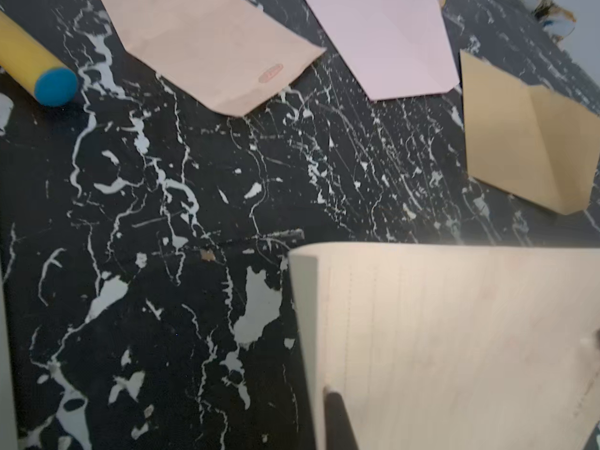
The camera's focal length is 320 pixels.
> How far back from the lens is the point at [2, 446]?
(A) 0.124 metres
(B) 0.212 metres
A
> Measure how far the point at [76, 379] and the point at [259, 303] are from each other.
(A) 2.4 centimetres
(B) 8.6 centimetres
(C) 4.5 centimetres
B
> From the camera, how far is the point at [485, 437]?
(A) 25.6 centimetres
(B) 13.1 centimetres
B
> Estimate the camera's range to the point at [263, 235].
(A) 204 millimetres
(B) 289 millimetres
A
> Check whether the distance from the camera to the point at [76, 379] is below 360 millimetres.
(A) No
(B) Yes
B
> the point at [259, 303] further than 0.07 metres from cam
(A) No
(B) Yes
B
